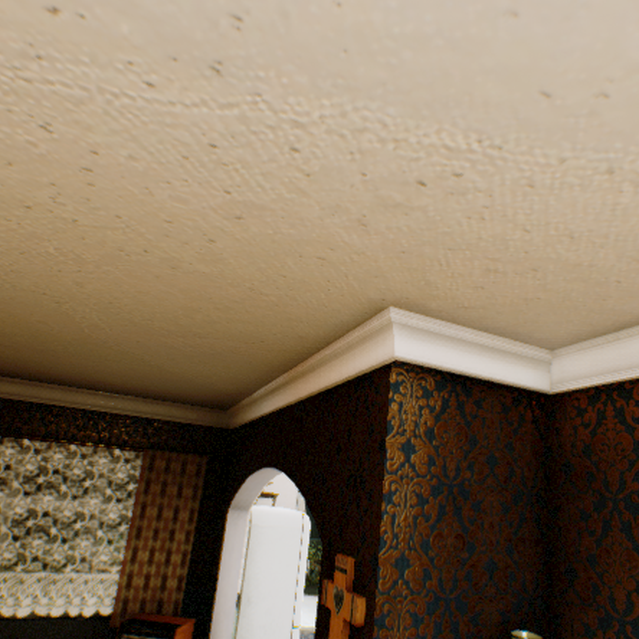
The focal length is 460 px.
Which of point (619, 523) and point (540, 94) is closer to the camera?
point (540, 94)

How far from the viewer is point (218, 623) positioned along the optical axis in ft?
15.8

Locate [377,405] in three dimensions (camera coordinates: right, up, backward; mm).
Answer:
(307, -454, -2344)

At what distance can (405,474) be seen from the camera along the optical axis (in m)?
2.16

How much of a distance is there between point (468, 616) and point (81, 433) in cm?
472

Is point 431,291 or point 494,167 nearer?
point 494,167

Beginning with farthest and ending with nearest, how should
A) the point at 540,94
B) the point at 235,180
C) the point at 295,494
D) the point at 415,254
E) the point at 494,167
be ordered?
the point at 295,494, the point at 415,254, the point at 235,180, the point at 494,167, the point at 540,94

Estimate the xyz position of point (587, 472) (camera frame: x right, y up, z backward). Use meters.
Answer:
(1.39, -0.80, -2.23)

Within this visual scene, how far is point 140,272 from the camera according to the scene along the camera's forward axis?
7.12 feet

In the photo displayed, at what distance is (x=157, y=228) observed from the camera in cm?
178

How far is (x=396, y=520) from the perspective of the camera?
2.07m

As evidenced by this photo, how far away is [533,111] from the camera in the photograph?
3.58 ft

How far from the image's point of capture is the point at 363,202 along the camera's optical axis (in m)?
1.48

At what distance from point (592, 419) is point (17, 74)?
264 centimetres

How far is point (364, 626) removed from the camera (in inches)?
76.6

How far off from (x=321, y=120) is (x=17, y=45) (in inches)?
26.6

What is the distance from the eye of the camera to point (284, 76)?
1.10 metres

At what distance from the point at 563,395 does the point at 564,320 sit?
0.61m

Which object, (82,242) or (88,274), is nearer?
(82,242)

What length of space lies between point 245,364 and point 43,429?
10.2 ft

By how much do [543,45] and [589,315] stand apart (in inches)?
57.3

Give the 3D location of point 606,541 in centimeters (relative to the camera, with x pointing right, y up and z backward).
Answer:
(139, -107, -204)

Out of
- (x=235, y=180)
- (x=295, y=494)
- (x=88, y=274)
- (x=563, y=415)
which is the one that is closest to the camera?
(x=235, y=180)
